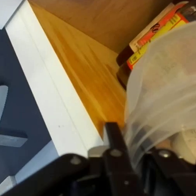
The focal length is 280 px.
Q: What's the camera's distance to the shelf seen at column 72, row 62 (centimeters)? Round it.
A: 32
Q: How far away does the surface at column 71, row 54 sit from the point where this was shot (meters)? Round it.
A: 0.34
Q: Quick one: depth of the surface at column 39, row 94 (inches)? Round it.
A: 12
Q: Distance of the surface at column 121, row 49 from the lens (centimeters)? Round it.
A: 53
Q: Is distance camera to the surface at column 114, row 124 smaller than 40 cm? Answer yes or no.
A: yes
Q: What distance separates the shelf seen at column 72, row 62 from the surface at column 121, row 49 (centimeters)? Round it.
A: 22
